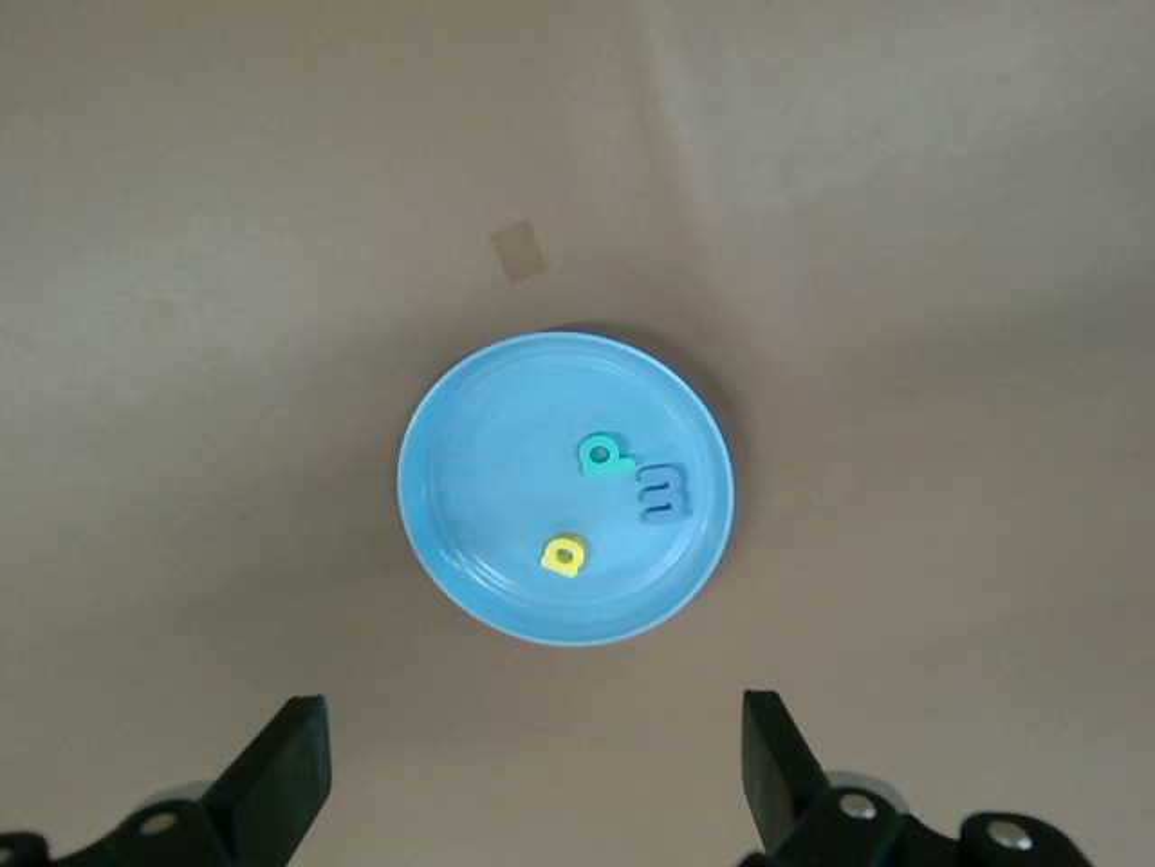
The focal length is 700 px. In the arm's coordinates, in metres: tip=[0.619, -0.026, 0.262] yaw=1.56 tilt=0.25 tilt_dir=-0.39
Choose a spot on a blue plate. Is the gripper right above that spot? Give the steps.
Blue plate: pixel (470, 524)
Spot straight below the gripper: (606, 407)
Error right in the picture ≈ -0.086 m
Error up in the picture ≈ -0.075 m
Picture right, in the arm's axes = (cos(yaw), sin(yaw)) = (cos(1.56), sin(1.56)) = (0.011, 1.000)
Picture up, in the arm's axes = (-sin(yaw), cos(yaw)) = (-1.000, 0.011)
Move = error right × picture right + error up × picture up = -0.086 × (0.011, 1.000) + (-0.075) × (-1.000, 0.011) = (0.074, -0.087) m
Target = tip + move = (0.619, -0.026) + (0.074, -0.087) = (0.693, -0.113) m
Distance to move = √(0.074² + (-0.087)²) = 0.114 m
Lined up (within 0.02 m)? 0.114 ≥ 0.02, so no
